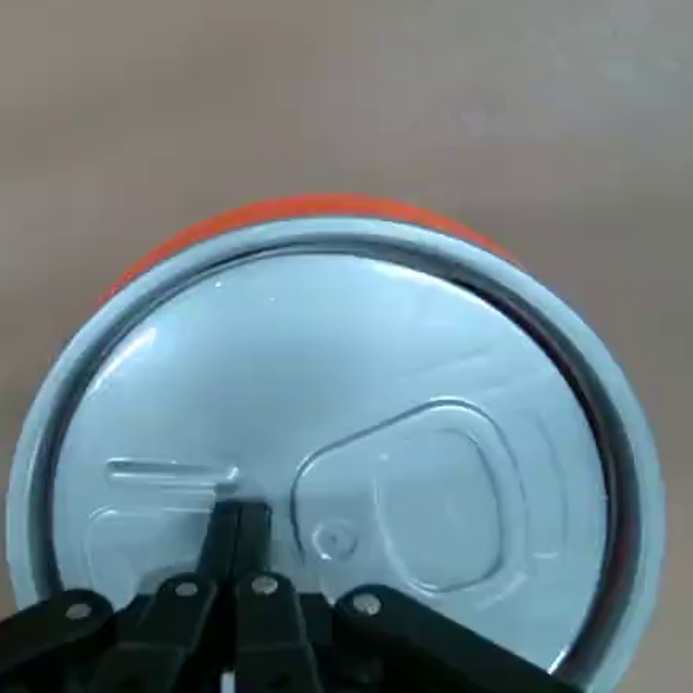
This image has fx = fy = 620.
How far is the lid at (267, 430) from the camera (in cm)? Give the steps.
Physical size ≈ 13.5 cm
Edges: (73, 402), (602, 479)
Apparent size = √((602 - 73)² + (479 - 402)²) = 535 px
Depth = focal length · physical size / apparent size = 620 · 13.5 / 535 = 15.6 cm
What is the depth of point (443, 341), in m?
0.149
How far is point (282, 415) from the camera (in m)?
0.152
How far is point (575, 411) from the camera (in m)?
0.153
